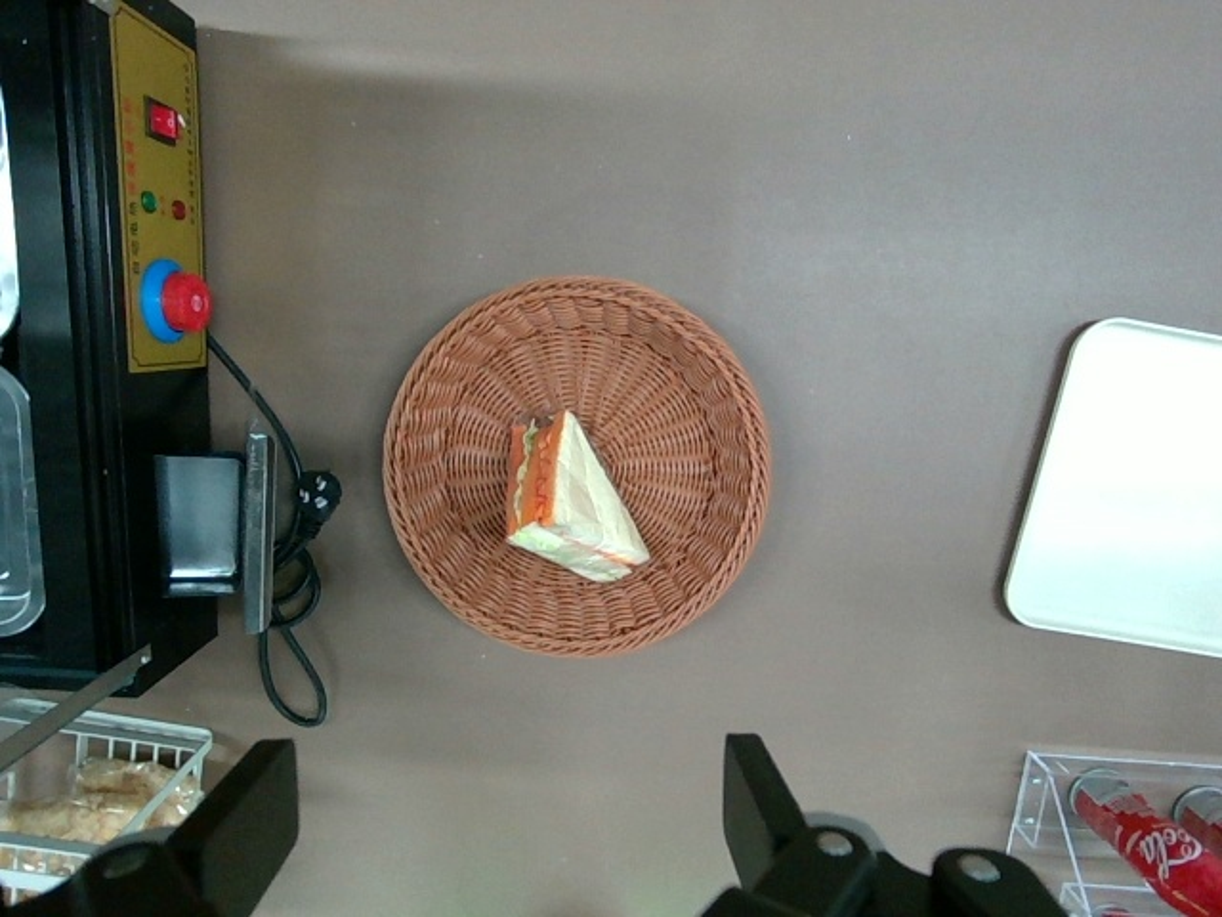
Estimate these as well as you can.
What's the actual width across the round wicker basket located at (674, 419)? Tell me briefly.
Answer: Looks like 29 centimetres.
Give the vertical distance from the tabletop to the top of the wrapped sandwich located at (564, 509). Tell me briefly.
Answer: Its top is 13 centimetres up.
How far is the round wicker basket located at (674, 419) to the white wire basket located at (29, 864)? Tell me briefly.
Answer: roughly 57 centimetres
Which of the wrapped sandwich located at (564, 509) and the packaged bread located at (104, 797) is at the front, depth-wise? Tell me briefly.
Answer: The wrapped sandwich is closest.
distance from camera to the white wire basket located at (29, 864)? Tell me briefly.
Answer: 53 centimetres or so.
